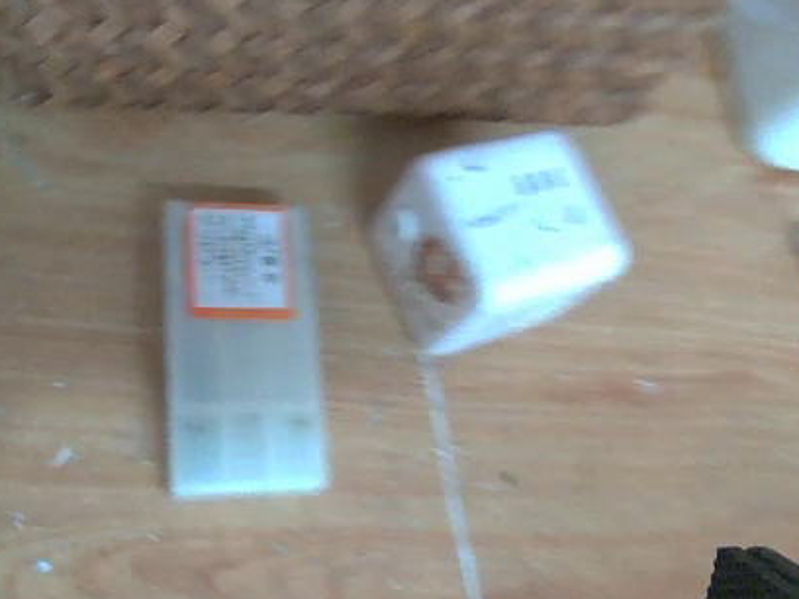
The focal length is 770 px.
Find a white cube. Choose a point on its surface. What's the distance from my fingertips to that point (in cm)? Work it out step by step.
Where the fingertips would meet: pixel (338, 585), depth ≈ 9.5 cm
White cube: pixel (496, 233), depth ≈ 23.5 cm
Forward = object depth − fingertip depth = 23.5 − 9.5 = 14.0 cm
Right of the fingertips ≈ 5.0 cm
Down from the fingertips ≈ -5.9 cm
Straight-line distance = √(forward² + right² + down²) = √(14.0² + 5.0² + (-5.9)²) = 16.0 cm
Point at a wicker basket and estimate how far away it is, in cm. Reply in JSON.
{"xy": [112, 8], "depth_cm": 22.9}
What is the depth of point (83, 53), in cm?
24.4
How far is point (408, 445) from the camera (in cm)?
26.4
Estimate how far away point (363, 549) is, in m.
0.247
